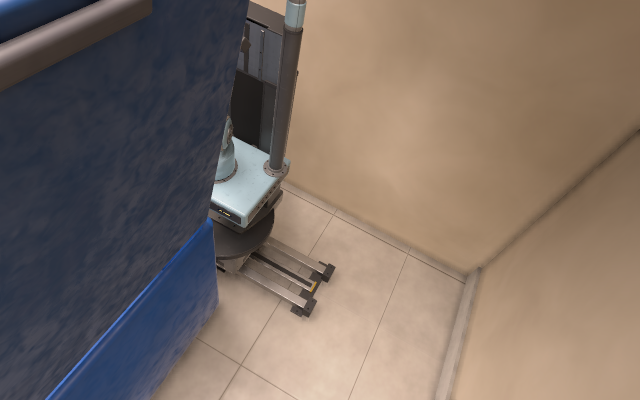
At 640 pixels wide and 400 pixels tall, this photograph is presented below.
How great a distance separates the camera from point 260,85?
1242 mm

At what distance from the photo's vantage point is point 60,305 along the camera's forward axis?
629 millimetres

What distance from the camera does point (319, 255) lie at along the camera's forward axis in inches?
76.39

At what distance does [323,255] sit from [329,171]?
16.99 inches

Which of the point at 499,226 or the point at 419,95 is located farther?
the point at 499,226

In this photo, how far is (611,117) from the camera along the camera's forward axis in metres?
1.195

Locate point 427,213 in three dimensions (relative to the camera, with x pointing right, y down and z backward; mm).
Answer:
(520, 65, -1843)

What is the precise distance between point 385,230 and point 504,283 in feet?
2.197

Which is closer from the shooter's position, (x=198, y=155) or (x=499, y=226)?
(x=198, y=155)

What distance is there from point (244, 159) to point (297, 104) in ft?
1.557

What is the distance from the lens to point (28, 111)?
13.52 inches

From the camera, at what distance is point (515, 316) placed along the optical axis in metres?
1.343

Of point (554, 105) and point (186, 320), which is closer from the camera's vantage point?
point (554, 105)

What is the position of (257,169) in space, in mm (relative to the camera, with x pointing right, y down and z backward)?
(-230, -112, -1399)

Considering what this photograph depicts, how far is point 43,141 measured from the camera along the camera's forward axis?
0.381 metres

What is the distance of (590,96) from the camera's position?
3.877 feet

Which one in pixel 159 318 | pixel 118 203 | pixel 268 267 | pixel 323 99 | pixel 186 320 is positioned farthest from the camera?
pixel 268 267

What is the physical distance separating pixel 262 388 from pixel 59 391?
0.823 meters

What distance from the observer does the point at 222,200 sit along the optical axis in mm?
1290

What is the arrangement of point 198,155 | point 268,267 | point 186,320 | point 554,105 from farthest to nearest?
point 268,267 → point 186,320 → point 554,105 → point 198,155

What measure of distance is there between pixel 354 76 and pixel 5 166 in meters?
1.318

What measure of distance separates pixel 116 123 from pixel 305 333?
1413mm

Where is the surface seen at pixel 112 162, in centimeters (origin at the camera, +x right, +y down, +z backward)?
(-28.1, -5.1, -51.5)
